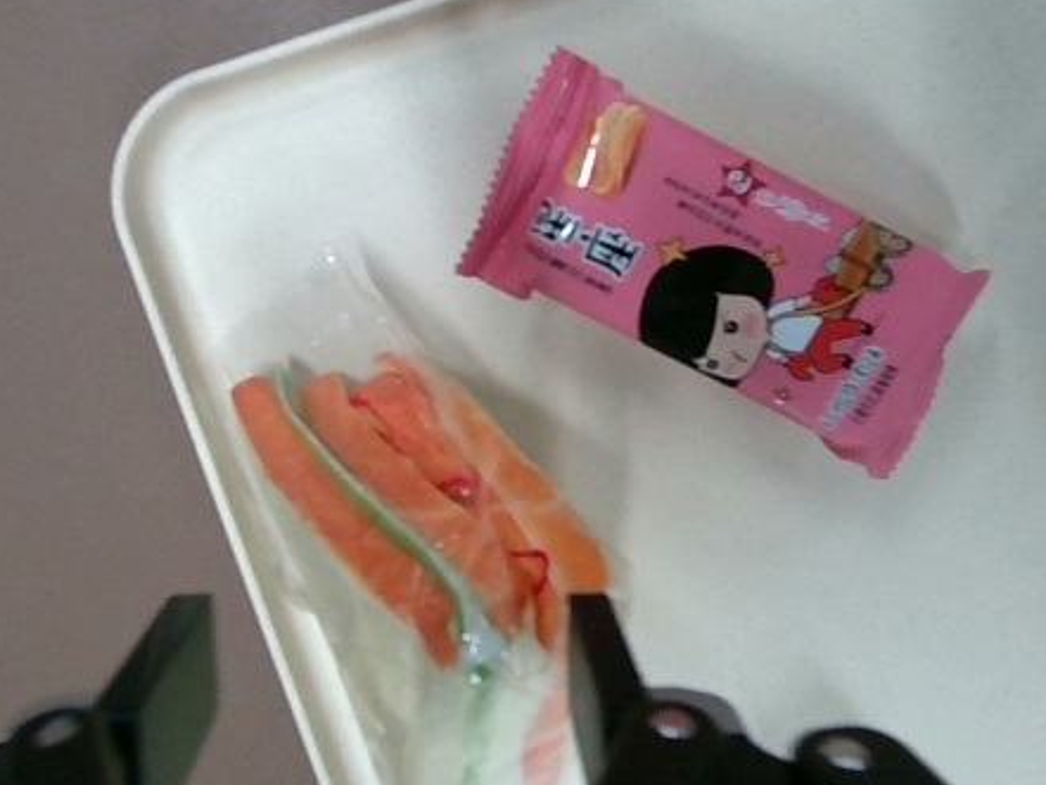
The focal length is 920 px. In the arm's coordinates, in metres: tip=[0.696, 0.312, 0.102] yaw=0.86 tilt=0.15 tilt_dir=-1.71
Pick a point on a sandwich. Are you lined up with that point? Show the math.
Sandwich: at (399, 501)
Spot straight below the gripper: (456, 454)
Gap right in the picture ≈ -0.014 m
Gap up in the picture ≈ -0.010 m
Picture right, in the arm's axes = (cos(yaw), sin(yaw)) = (cos(0.86), sin(0.86)) = (0.652, 0.758)
Picture up, in the arm's axes = (-sin(yaw), cos(yaw)) = (-0.758, 0.652)
Move = gap right * picture right + gap up * picture up = -0.014 * (0.652, 0.758) + (-0.010) * (-0.758, 0.652) = (-0.002, -0.017) m
New position = tip + move = (0.696, 0.312) + (-0.002, -0.017) = (0.694, 0.295) m
Length of the move = sqrt((-0.002)^2 + (-0.017)^2) = 0.017 m
Lined up (within 0.02 m)? 0.017 < 0.02, so yes
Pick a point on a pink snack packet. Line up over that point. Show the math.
Pink snack packet: at (729, 266)
Spot straight below the gripper: (456, 454)
Gap right in the picture ≈ 0.064 m
Gap up in the picture ≈ 0.050 m
Picture right, in the arm's axes = (cos(yaw), sin(yaw)) = (cos(0.86), sin(0.86)) = (0.652, 0.758)
Picture up, in the arm's axes = (-sin(yaw), cos(yaw)) = (-0.758, 0.652)
Move = gap right * picture right + gap up * picture up = 0.064 * (0.652, 0.758) + 0.050 * (-0.758, 0.652) = (0.004, 0.081) m
New position = tip + move = (0.696, 0.312) + (0.004, 0.081) = (0.700, 0.393) m
Length of the move = sqrt(0.004^2 + 0.081^2) = 0.081 m
Already lined up (within 0.02 m)? 0.081 >= 0.02, so no
